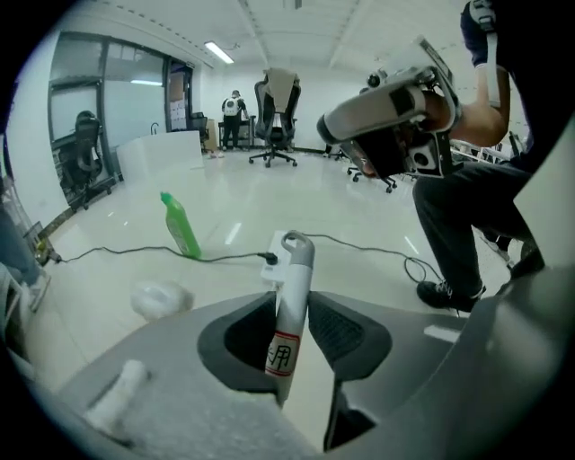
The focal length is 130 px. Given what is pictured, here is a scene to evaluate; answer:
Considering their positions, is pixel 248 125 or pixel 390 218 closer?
pixel 390 218

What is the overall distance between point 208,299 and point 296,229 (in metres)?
0.430

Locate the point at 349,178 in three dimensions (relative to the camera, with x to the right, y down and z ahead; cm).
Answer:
(71.9, -57.9, 152.3)

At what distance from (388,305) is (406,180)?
3278 millimetres

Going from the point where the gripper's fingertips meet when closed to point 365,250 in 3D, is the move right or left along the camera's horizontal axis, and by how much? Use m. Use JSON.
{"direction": "right", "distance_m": 0.309}

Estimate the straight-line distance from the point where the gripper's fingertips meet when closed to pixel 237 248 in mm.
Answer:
429

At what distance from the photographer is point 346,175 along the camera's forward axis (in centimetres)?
163.3

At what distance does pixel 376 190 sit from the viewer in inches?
48.79

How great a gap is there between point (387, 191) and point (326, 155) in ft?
8.069

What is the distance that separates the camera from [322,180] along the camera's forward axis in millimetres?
1305

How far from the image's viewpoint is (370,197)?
41.69 inches

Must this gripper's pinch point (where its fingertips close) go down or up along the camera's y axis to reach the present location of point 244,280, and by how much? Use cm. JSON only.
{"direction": "down", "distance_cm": 11.3}

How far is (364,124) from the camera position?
0.072 m

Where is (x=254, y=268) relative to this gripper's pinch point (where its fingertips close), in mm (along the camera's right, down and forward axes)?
(-123, 85, 315)

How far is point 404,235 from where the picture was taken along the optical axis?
628 mm

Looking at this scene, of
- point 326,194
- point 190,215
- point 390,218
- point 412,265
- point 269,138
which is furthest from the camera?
point 269,138

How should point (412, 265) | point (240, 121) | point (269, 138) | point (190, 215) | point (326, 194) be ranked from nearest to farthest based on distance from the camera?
1. point (412, 265)
2. point (190, 215)
3. point (326, 194)
4. point (269, 138)
5. point (240, 121)

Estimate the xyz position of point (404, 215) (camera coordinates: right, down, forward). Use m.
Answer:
(0.870, -0.081, 0.847)

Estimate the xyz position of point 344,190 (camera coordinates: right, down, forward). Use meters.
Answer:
(0.478, -0.314, 1.117)

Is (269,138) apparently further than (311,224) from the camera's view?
Yes

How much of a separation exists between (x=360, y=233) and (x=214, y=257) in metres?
0.645

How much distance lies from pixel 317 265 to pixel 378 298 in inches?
9.01

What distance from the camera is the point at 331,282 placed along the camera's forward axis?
401mm

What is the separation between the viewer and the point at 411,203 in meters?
1.090

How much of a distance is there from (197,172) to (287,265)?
160.8cm

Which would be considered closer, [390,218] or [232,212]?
[232,212]

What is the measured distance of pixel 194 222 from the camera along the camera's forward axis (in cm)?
58.9
